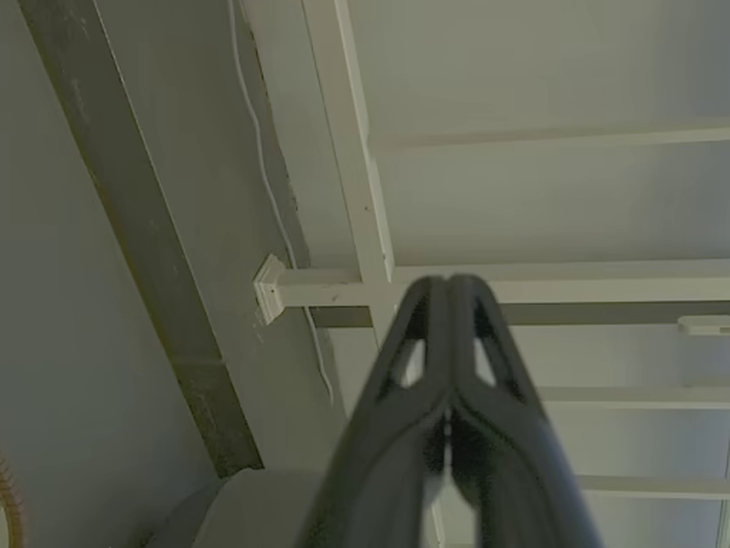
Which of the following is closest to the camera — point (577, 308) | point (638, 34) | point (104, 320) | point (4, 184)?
point (4, 184)

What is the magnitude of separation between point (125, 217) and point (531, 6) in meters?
0.593

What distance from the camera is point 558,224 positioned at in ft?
3.578

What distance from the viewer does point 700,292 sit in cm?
82.5

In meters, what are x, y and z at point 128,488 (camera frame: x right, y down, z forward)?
(-0.261, 0.239, 0.796)

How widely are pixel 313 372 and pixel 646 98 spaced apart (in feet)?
2.187

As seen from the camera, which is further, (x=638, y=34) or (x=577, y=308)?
(x=577, y=308)

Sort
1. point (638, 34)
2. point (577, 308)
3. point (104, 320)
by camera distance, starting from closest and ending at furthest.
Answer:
point (104, 320) → point (638, 34) → point (577, 308)

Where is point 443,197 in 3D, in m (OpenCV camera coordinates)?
(0.129, -0.126, 1.113)

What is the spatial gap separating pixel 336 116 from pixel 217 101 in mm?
165

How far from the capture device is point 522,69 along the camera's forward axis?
97.1 centimetres

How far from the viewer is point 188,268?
0.793 m

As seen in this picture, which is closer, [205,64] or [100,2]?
[100,2]

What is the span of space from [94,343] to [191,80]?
0.310 meters

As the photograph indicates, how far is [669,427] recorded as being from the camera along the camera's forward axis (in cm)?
106.9

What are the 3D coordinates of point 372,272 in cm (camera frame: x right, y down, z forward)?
(1.2, -0.3, 90.8)

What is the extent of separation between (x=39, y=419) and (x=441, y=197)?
670 millimetres

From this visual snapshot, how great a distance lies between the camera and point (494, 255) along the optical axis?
1144mm

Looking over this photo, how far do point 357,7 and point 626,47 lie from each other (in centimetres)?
38.0

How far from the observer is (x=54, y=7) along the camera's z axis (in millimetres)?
650

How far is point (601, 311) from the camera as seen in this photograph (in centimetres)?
107.1

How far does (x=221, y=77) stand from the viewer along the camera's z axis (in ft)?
2.875

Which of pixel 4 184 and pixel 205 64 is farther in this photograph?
pixel 205 64
